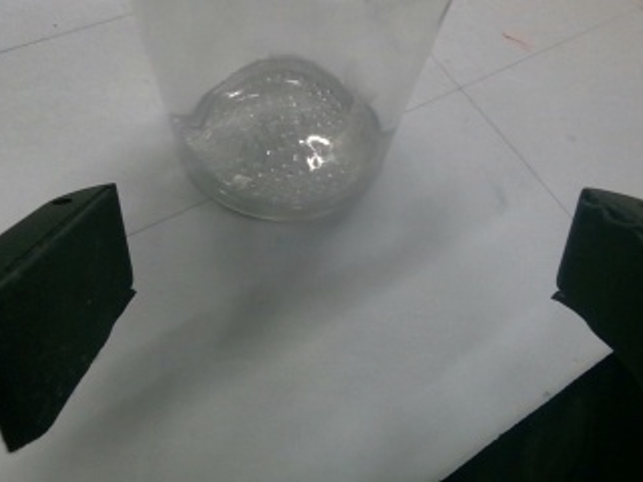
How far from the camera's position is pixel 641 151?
6.69 inches

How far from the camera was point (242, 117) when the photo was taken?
0.504 feet

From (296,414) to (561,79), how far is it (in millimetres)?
169

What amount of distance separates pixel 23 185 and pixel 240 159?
68 mm

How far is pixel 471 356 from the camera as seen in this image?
0.128 metres

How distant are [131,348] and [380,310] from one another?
71 mm

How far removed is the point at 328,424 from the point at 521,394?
0.057 meters

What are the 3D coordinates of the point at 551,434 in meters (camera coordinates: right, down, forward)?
(0.064, 0.054, 0.121)

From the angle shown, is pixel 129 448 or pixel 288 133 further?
pixel 288 133

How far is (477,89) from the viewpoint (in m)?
0.174

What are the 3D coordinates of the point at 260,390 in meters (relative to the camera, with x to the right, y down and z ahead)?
(-0.017, 0.040, 0.117)

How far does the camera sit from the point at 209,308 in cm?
12.5

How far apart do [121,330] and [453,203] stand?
0.366ft

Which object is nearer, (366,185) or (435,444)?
(435,444)

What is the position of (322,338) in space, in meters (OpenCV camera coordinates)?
(0.000, 0.028, 0.125)

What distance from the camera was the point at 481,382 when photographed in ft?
0.412

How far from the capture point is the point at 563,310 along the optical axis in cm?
13.8

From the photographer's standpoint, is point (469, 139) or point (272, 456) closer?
point (272, 456)

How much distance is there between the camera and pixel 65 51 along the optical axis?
16.0cm

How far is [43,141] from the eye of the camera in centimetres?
14.2

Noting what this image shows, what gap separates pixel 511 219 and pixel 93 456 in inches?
5.62
